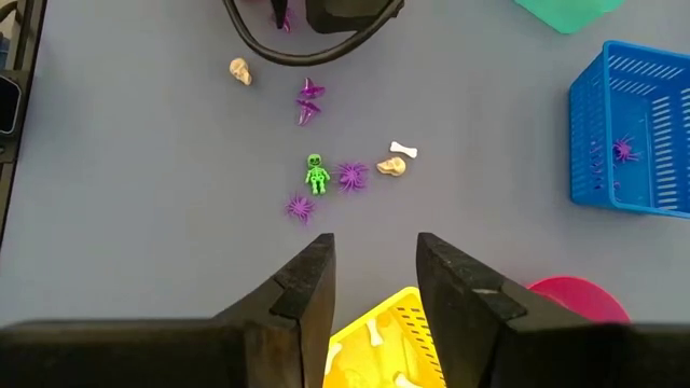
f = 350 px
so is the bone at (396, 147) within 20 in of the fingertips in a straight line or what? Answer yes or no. yes
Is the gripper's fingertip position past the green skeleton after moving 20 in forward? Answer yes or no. yes
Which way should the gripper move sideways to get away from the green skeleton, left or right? right
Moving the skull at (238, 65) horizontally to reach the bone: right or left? right
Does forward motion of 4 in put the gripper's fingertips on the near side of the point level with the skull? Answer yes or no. yes
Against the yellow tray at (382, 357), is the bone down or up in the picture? up
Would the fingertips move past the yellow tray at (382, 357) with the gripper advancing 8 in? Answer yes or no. yes
